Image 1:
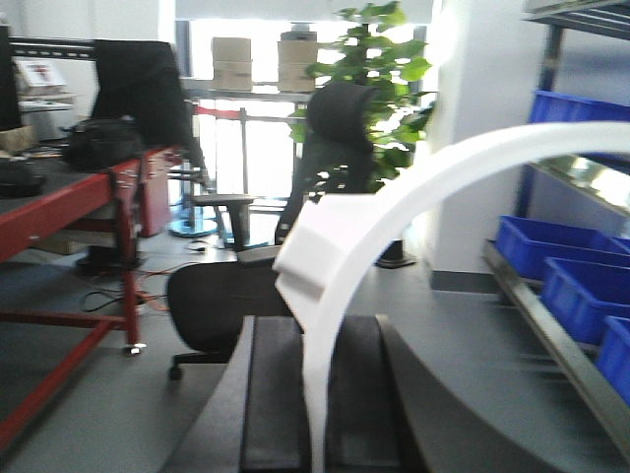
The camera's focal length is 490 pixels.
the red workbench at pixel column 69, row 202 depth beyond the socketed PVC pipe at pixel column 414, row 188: 139 centimeters
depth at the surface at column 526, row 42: 211 centimeters
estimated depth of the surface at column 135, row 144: 188 centimeters
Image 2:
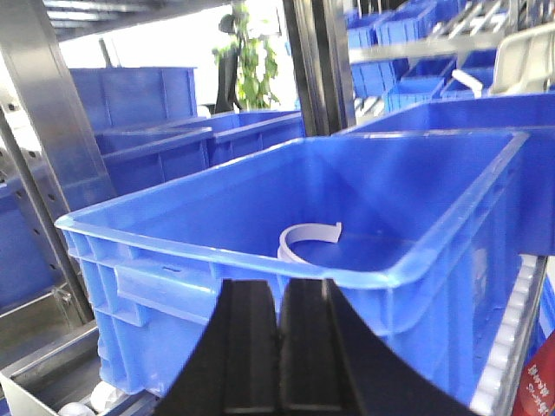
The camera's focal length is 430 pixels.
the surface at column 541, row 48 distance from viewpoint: 179 centimeters
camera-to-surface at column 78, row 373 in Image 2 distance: 50 centimeters
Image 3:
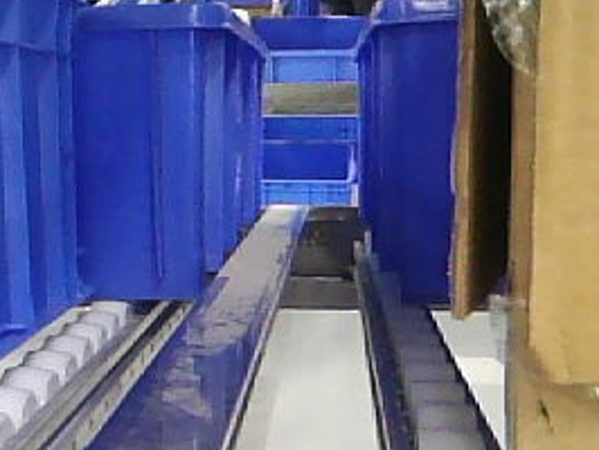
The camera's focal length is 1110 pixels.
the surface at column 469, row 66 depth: 38 centimeters
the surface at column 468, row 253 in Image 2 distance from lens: 31 centimeters
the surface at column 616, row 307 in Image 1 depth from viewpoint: 146 centimeters
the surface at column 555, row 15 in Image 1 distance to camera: 177 centimeters
